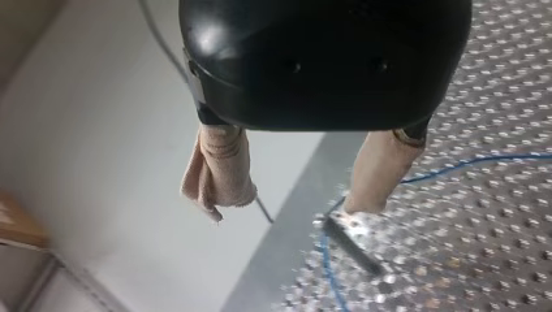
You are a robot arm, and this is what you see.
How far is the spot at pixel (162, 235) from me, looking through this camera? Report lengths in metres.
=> 1.330 metres.
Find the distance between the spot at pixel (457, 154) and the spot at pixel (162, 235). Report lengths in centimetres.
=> 113.1 centimetres.
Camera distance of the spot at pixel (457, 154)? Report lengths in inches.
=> 15.1 inches.
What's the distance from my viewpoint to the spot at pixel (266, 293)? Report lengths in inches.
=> 15.7 inches.
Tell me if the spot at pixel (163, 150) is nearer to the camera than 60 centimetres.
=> Nope.
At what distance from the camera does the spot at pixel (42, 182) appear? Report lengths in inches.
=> 65.0 inches.
